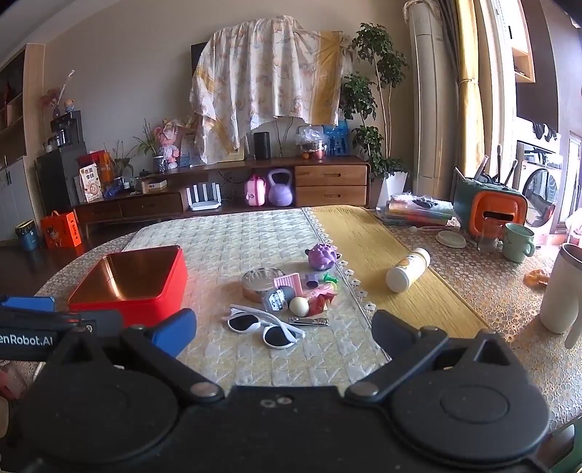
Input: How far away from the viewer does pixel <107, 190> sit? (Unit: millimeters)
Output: 1993 mm
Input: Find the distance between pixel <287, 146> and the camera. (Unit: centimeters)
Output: 205.6 cm
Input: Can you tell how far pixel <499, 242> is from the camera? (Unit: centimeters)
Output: 55.2 cm
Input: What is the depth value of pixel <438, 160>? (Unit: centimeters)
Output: 162.0 cm
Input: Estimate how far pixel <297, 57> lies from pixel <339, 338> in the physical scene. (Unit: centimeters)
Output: 199.7 cm
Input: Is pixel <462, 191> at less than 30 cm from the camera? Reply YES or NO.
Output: NO
